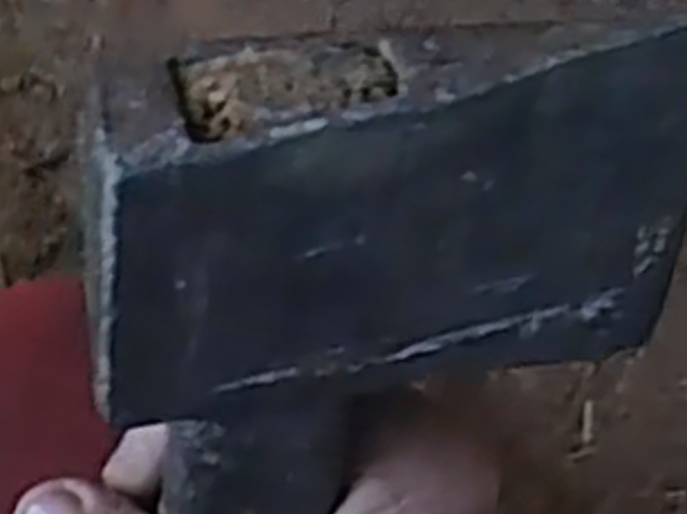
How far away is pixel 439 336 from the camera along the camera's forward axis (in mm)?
265

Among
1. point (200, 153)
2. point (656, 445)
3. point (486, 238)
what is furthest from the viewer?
point (656, 445)

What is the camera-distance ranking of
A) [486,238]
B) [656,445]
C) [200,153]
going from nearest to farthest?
1. [200,153]
2. [486,238]
3. [656,445]

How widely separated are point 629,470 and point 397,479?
91.9cm

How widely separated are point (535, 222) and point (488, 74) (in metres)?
0.035

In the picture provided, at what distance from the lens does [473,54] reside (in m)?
0.237

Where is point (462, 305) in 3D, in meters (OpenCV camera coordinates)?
(0.021, 0.009, 0.261)

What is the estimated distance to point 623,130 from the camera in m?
0.250

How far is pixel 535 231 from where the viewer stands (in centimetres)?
25.7

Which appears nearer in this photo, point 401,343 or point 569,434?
point 401,343

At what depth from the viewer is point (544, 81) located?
0.769ft

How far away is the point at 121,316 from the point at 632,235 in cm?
9.6

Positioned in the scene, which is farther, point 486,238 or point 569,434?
point 569,434

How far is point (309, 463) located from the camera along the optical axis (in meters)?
0.280

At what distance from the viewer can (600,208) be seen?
260 millimetres

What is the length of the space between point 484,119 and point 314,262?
3.6 centimetres

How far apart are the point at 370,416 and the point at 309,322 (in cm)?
4.4

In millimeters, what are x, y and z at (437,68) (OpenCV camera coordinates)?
(15, -30, 234)

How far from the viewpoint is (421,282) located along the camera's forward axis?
253 mm

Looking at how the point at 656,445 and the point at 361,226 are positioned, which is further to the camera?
the point at 656,445

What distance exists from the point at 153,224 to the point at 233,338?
0.030 metres

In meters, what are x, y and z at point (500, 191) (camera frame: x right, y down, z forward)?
(0.027, -0.011, 0.246)

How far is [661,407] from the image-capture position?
1.165m
